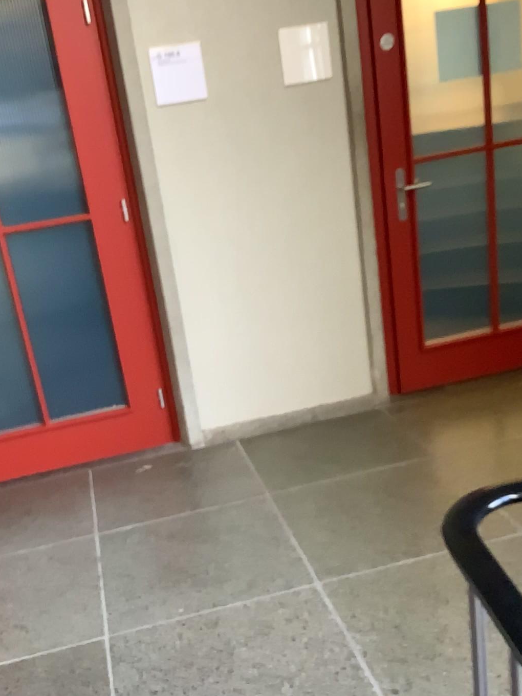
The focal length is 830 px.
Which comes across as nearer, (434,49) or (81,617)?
(81,617)

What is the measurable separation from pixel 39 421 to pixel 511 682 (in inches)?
112

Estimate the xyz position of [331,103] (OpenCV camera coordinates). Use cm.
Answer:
(30, -104, 361)

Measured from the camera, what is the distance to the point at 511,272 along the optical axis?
409cm

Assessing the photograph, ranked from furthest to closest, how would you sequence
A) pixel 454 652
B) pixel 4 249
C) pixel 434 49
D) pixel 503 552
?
pixel 434 49 → pixel 4 249 → pixel 503 552 → pixel 454 652

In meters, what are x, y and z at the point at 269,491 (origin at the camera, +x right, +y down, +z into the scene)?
(0.03, 0.57, 3.29)

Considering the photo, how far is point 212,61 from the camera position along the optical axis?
3.43 m

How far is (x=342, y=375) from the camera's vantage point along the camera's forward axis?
3.94m

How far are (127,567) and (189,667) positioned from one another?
0.63 m

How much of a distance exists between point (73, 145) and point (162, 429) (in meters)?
1.32

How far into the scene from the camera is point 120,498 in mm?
3389

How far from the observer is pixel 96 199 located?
3.52m

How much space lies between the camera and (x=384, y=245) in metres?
3.83

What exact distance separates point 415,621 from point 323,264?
183 cm

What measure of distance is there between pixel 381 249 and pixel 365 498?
125cm

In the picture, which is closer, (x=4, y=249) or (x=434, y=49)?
(x=4, y=249)

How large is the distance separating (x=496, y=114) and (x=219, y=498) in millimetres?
2151

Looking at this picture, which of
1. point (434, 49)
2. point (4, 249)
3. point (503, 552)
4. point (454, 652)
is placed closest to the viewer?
point (454, 652)

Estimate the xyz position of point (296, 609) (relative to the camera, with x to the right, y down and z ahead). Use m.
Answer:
(0.11, 0.81, 2.51)

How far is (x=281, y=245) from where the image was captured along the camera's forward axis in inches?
146

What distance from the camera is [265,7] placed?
3436 mm

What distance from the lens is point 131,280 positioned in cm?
366

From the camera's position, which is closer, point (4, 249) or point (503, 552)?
point (503, 552)
